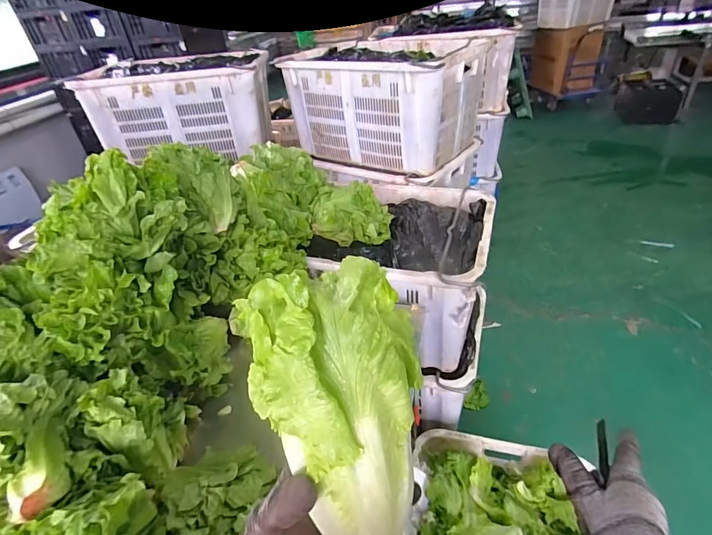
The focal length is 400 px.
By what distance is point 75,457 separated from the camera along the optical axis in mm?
550

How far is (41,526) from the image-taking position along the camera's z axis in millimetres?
445

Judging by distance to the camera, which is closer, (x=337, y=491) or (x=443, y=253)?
(x=337, y=491)

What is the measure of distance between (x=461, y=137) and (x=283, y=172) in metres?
0.690

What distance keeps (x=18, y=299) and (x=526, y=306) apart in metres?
2.073

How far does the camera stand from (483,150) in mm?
2181

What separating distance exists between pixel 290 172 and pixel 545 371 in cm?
137.3

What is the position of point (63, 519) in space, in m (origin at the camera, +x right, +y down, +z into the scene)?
(-0.318, 0.273, 0.437)

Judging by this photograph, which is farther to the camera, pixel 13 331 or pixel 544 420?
pixel 544 420

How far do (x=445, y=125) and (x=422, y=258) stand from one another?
1.850 ft

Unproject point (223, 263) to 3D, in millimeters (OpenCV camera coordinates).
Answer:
(-301, -9, 915)

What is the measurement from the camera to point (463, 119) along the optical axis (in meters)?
1.413

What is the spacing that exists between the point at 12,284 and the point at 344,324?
772 millimetres

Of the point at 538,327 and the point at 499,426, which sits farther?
the point at 538,327

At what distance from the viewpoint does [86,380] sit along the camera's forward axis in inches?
25.70

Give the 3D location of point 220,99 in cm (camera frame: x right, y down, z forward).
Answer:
(-51.6, -64.1, 153.7)

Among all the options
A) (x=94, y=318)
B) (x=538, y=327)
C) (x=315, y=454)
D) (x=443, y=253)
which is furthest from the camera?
(x=538, y=327)

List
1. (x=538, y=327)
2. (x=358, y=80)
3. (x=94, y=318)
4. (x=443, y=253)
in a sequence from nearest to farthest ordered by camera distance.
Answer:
(x=94, y=318), (x=443, y=253), (x=358, y=80), (x=538, y=327)

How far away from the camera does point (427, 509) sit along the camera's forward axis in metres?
0.839

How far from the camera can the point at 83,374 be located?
65.1 cm

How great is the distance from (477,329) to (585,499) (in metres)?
0.888

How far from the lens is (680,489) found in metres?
1.487

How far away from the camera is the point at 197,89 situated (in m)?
1.530
